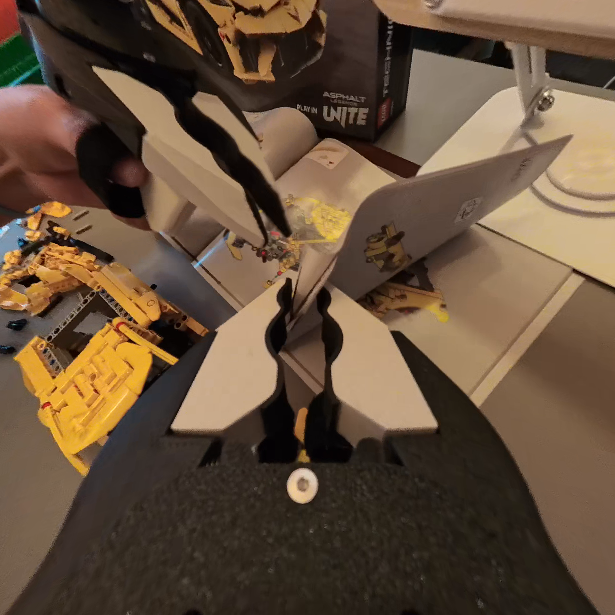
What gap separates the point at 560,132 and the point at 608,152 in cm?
3.9

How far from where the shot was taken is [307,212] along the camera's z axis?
237 millimetres

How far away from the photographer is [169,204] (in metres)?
0.133

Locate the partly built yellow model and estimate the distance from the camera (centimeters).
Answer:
[86, 366], 16.9 centimeters

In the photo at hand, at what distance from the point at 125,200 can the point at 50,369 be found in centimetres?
16.3

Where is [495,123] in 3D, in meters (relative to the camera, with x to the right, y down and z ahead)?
(0.181, -0.177, 0.248)

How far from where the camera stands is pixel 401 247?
0.515 feet

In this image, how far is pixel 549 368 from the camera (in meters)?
0.167

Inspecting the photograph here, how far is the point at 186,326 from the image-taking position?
9.20 inches

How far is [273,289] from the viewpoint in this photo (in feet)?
0.393

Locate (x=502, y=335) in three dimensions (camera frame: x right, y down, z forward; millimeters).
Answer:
(135, 19, 179)

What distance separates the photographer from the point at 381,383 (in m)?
0.075

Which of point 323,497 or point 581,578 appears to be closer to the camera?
point 323,497

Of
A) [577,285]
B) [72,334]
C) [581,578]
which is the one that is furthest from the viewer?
[72,334]

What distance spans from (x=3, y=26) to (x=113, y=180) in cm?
91.3

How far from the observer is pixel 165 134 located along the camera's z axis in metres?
0.113

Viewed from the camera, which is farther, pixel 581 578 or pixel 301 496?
pixel 581 578

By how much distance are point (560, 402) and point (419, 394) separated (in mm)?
156
